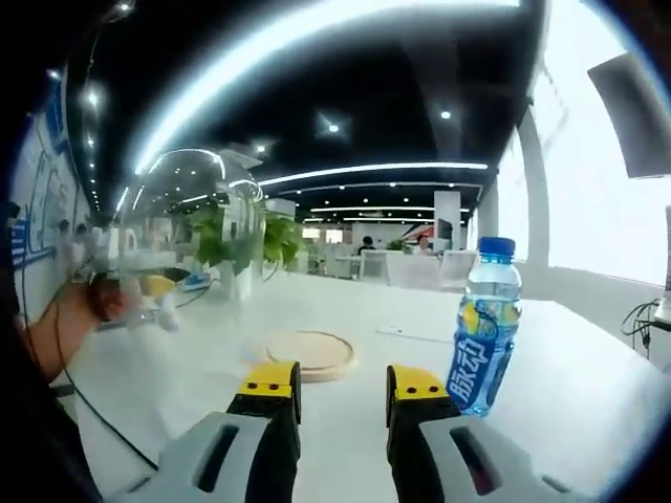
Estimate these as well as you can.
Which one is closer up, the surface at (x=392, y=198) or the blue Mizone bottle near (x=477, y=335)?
blue Mizone bottle near (x=477, y=335)
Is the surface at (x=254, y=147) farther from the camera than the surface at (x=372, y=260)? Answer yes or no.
Yes
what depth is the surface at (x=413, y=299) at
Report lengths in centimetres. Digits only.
85.0
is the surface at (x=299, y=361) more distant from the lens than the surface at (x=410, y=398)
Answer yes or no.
Yes
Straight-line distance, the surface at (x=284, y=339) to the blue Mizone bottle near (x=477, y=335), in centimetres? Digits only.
31.8
